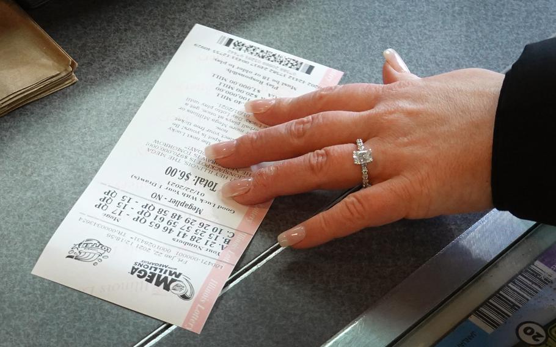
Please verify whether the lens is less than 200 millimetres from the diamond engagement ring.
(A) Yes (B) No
B

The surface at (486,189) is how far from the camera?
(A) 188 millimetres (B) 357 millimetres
B

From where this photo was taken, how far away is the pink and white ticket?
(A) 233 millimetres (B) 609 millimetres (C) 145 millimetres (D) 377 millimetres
D

